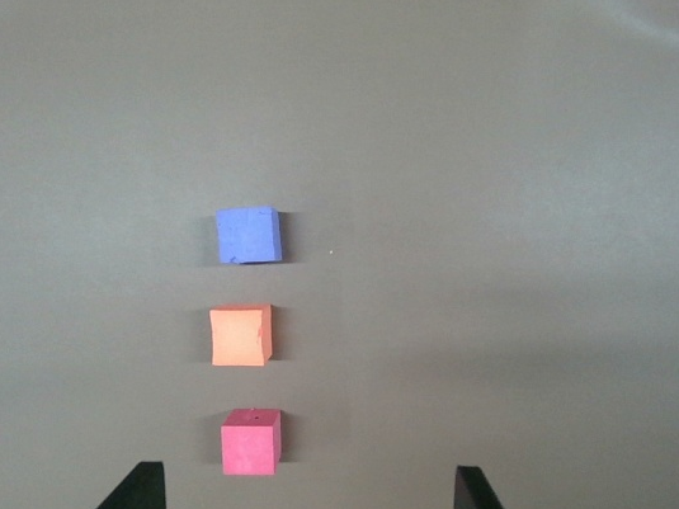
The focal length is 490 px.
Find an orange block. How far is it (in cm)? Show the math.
Location: (240, 326)
Endpoints: (240, 305), (240, 364)
Size in the image = 364 - 305 = 59 px
Actual size ≈ 6.7 cm
Depth = focal length * actual size / size in the image = 490 * 6.7 / 59 = 55.6 cm
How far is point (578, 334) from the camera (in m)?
0.604
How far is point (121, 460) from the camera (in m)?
0.630
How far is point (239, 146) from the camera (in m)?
0.582
